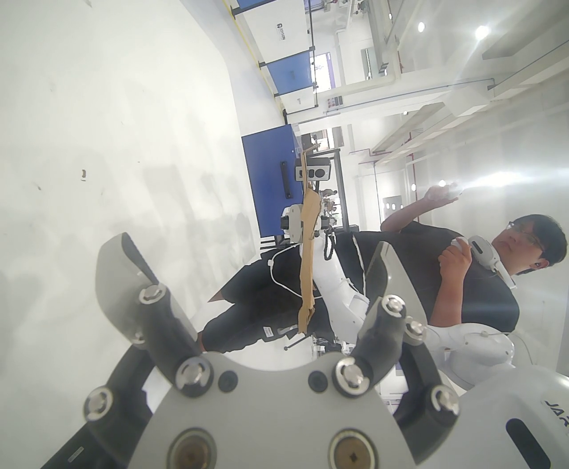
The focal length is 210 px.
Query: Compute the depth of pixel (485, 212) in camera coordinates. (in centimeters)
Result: Somewhere near 463.0 centimeters.
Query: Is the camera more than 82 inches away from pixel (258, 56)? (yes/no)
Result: yes
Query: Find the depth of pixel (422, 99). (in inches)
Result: The depth is 181.9 inches.
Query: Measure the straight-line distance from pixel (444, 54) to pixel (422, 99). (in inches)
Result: Straight line: 37.7 inches.
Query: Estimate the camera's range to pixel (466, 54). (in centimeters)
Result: Its depth is about 379.6 centimeters.
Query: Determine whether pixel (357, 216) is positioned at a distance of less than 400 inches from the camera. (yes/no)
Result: yes
